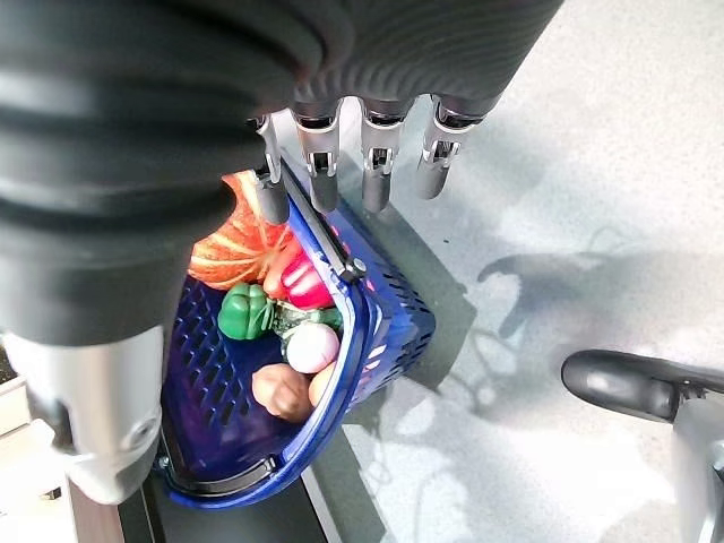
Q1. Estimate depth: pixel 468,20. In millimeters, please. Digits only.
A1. 66

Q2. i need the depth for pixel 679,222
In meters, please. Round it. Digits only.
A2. 0.44

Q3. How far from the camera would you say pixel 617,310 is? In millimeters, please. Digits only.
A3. 474

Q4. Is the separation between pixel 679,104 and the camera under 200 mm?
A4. No.

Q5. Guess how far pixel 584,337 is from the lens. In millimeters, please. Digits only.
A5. 491

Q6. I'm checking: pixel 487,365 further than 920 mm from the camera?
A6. No.

